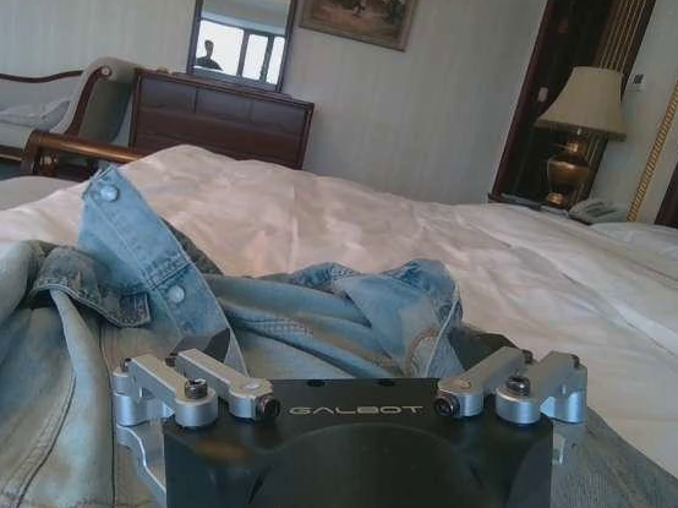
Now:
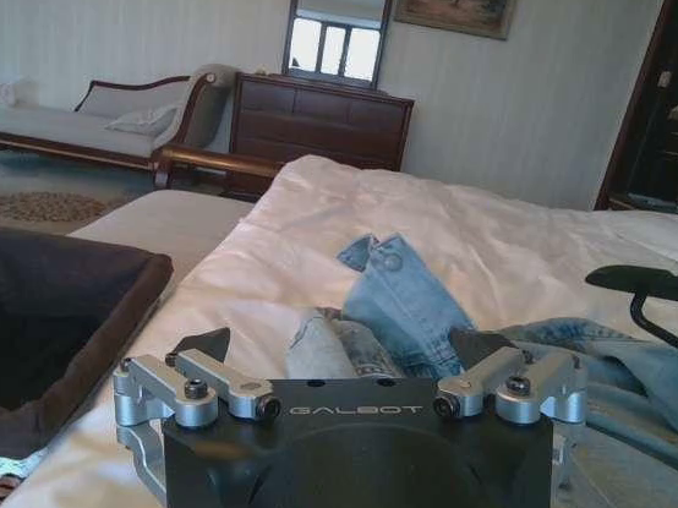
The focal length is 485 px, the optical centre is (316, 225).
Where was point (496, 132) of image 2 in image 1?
[396, 138]
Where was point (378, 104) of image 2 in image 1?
[279, 106]
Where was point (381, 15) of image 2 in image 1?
[285, 21]
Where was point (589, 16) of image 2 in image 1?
[478, 33]
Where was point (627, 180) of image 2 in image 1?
[513, 185]
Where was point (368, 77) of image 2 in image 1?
[274, 81]
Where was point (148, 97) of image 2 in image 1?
[42, 90]
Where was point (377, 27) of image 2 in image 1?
[283, 33]
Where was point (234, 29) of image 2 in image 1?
[137, 26]
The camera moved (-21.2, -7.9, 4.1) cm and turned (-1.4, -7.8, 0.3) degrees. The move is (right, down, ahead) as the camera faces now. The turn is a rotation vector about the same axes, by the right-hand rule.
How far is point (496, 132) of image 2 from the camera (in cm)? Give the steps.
In image 1: (396, 138)
Lens distortion: small
Corrected for the turn = (396, 138) rotated by (1.4, 7.8, -0.3) degrees = (466, 122)
Shift in x = 466 − 496 = -30 px
Pixels from centre = 466 − 316 = 150 px
Depth = (focal length × move right − pixels from centre × move ahead) ÷ shift = (485 × (-21.2) − 150 × 4.1) ÷ (-30) = (-10282 − 615) ÷ (-30) = -10897 ÷ (-30) = 363.2 cm
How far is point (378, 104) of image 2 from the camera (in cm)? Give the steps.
In image 1: (279, 106)
Lens distortion: small
Corrected for the turn = (279, 106) rotated by (1.4, 7.8, -0.3) degrees = (344, 94)
Shift in x = 344 − 378 = -34 px
Pixels from centre = 344 − 316 = 28 px
Depth = (focal length × move right − pixels from centre × move ahead) ÷ shift = (485 × (-21.2) − 28 × 4.1) ÷ (-34) = (-10282 − 114.8) ÷ (-34) = -10396.8 ÷ (-34) = 305.8 cm
